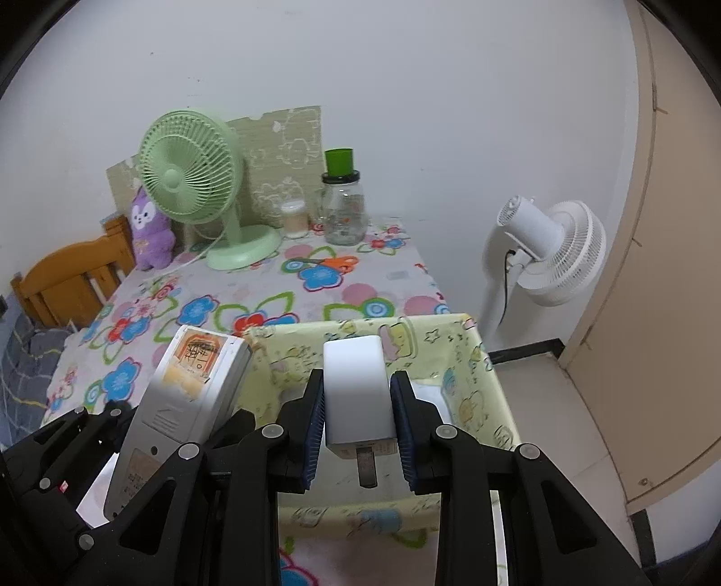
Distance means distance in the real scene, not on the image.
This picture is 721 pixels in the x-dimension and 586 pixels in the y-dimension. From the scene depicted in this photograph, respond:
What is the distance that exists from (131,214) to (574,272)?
1025 mm

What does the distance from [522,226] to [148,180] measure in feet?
2.463

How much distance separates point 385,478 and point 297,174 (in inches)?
23.67

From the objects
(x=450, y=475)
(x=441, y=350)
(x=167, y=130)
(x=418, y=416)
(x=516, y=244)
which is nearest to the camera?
(x=450, y=475)

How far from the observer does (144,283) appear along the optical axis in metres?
0.498

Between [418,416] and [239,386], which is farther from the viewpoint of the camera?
[239,386]

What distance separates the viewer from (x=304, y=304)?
1.335ft

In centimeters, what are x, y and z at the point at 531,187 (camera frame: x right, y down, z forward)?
(48.4, -34.1, 61.5)

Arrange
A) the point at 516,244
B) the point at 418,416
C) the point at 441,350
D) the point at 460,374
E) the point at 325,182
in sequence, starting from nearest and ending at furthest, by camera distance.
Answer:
the point at 418,416, the point at 460,374, the point at 441,350, the point at 325,182, the point at 516,244

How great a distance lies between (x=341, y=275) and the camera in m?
0.461

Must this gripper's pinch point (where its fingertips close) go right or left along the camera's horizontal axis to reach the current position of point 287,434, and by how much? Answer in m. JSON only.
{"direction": "left", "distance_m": 0.023}

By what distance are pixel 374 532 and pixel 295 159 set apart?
645 millimetres

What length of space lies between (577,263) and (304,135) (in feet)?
2.118

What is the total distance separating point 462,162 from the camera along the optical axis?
57.6cm

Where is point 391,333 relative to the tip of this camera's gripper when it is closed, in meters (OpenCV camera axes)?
(0.027, -0.016, 0.104)

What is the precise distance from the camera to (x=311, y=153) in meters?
0.543

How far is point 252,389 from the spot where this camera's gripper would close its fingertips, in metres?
0.126

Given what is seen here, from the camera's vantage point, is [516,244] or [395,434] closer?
[395,434]

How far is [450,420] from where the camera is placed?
0.245 metres

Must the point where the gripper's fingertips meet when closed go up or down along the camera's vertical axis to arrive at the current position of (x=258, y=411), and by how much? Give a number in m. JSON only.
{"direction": "down", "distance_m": 0.052}

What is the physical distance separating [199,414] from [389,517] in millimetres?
107

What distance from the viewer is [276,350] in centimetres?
23.7

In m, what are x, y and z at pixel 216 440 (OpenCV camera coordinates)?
(-0.060, 0.056, 0.097)

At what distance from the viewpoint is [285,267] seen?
49.0 centimetres

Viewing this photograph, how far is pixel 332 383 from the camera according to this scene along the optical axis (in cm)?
10.5

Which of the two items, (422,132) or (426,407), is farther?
(422,132)

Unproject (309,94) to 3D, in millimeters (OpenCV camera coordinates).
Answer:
(-104, -452, 452)
